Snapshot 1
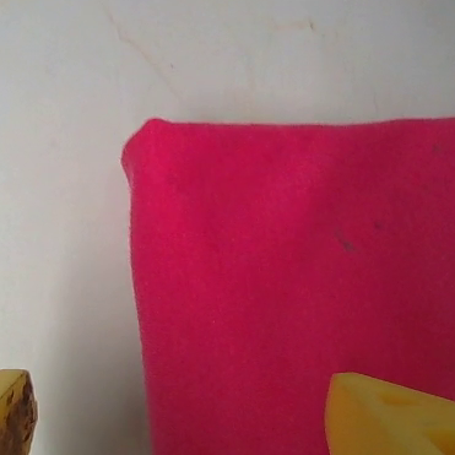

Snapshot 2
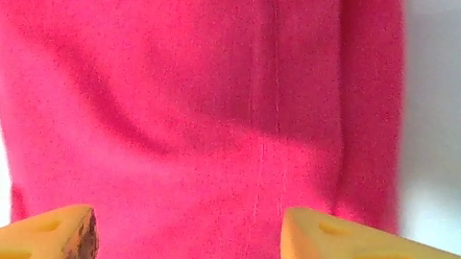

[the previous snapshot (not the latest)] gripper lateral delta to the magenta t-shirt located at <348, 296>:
4 centimetres right
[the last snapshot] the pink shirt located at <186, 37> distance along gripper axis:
5 centimetres
